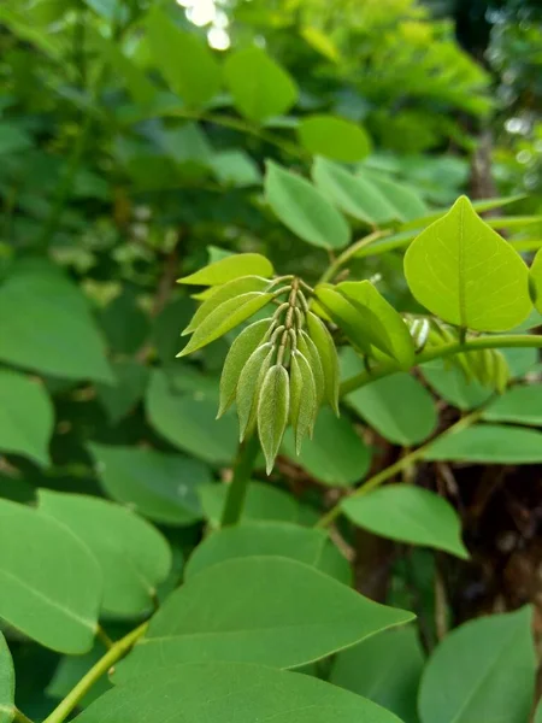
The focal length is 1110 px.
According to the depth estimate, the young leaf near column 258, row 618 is 19.4 cm from the camera.
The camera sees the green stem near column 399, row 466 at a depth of 26.3 cm.
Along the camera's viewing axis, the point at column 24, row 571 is 19.6 cm out.
